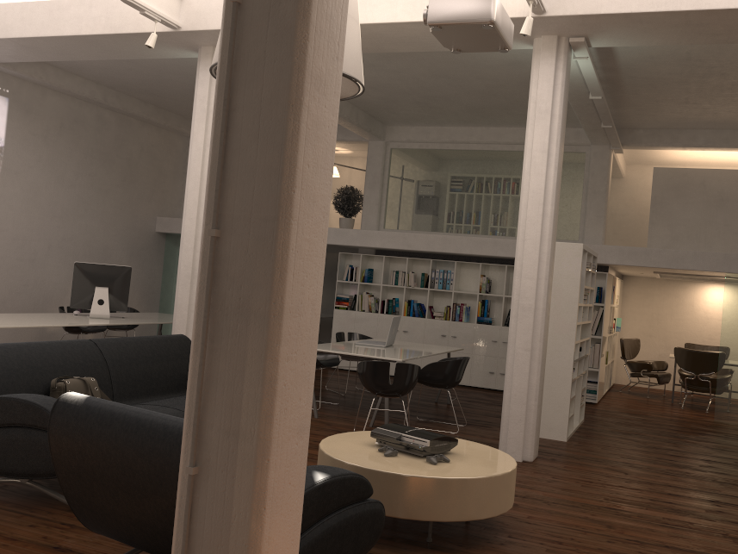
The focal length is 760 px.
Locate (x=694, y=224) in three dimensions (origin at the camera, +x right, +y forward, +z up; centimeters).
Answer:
(633, 1465, 102)

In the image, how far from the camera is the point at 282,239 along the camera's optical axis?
118 inches

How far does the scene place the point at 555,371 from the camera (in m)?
10.4

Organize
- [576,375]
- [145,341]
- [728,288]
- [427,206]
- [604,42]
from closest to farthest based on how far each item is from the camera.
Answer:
[145,341] < [604,42] < [576,375] < [728,288] < [427,206]

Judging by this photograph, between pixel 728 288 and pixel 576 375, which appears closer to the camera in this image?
pixel 576 375

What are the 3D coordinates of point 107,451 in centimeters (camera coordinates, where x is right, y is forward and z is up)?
(-139, 412, -93)

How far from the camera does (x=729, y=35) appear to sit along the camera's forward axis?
8.33 m

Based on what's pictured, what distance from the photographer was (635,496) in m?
7.67

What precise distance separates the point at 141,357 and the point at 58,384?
4.49 feet

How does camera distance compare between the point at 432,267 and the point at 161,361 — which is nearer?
the point at 161,361

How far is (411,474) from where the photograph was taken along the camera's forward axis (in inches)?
217

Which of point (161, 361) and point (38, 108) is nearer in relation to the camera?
point (161, 361)

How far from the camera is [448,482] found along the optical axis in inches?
217

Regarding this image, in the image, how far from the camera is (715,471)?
9.18 m

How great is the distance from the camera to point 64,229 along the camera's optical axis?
1514 cm

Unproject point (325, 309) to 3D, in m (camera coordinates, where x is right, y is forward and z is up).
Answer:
(-1.19, 21.31, -0.91)

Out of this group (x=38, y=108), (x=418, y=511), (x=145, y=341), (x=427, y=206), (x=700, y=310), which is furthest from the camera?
(x=700, y=310)

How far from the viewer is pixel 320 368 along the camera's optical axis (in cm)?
1135

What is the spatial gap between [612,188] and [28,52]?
13.1 metres

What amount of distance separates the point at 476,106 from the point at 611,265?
12.9 feet

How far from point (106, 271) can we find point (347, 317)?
5.36 meters

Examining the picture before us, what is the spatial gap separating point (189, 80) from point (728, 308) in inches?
417

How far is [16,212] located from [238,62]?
12.4 m
